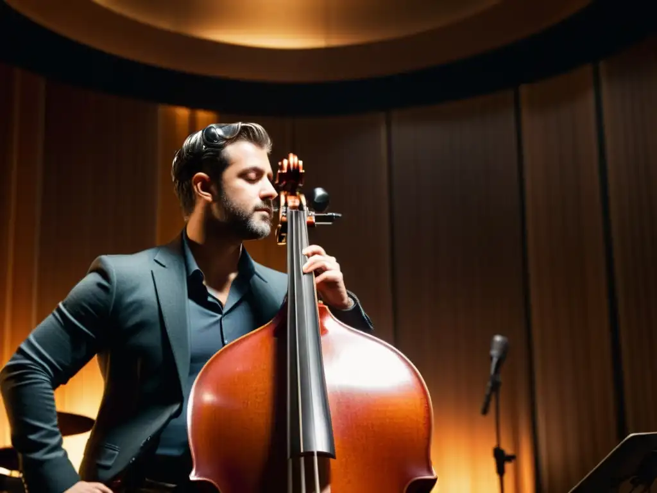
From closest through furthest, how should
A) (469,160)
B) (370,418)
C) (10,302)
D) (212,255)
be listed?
(370,418)
(212,255)
(10,302)
(469,160)

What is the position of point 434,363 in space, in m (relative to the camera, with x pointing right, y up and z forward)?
(0.68, -0.75, 4.28)

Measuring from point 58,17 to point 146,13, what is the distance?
24.2 inches

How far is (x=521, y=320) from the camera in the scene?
13.5 ft

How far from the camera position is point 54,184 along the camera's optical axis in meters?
3.92

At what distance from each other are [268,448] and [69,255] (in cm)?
317

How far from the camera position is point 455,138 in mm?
4504

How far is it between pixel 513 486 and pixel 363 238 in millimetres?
1806

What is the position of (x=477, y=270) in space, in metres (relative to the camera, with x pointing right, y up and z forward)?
(0.95, -0.15, 4.26)

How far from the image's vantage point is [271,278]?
1.63m

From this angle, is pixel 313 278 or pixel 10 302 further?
pixel 10 302

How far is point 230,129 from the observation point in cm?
156

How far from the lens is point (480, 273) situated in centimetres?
425

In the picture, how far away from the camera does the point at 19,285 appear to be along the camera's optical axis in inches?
146

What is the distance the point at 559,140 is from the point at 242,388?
349cm

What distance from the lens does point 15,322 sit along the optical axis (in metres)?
3.66

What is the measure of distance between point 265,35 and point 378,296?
6.43 ft

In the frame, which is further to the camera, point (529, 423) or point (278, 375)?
point (529, 423)

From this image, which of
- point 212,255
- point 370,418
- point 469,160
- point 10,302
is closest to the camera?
point 370,418

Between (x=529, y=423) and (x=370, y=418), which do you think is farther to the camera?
(x=529, y=423)

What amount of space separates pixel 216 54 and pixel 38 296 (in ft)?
6.24

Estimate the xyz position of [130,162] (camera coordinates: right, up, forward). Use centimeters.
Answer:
(-125, 53, 421)

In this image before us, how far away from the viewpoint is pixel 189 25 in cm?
448
